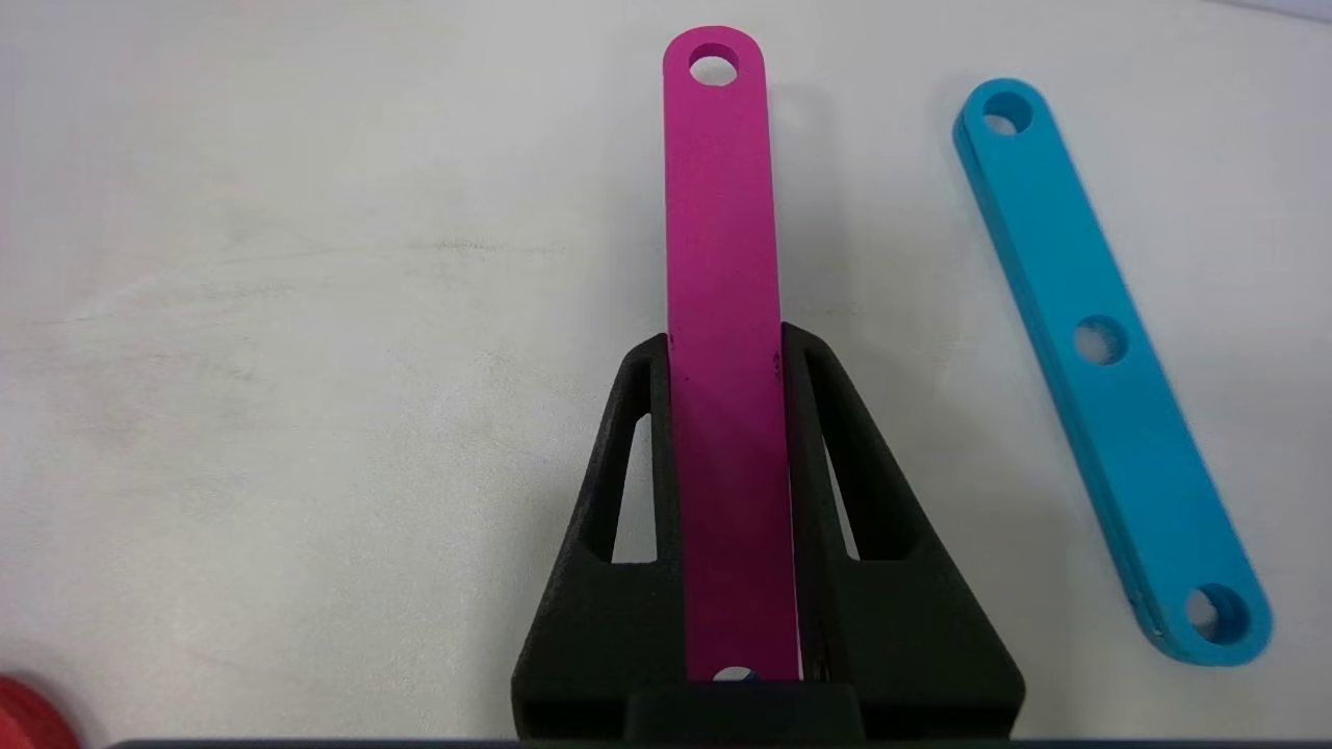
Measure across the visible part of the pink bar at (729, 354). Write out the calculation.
Physical span ≈ 2.0 cm
Opposite edges: (667, 358), (780, 352)
Apparent span = √((780 - 667)² + (358 - 352)²) = 113 px
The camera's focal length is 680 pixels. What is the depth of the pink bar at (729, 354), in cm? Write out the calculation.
Depth = focal length · physical span / apparent span = 680 · 2.0 / 113 = 12.0 cm
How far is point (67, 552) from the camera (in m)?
0.135
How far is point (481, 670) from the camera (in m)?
0.125
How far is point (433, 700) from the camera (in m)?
0.124
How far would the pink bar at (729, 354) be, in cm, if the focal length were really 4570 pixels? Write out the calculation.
Depth = focal length · physical span / apparent span = 4570 · 2.0 / 113 = 80.9 cm
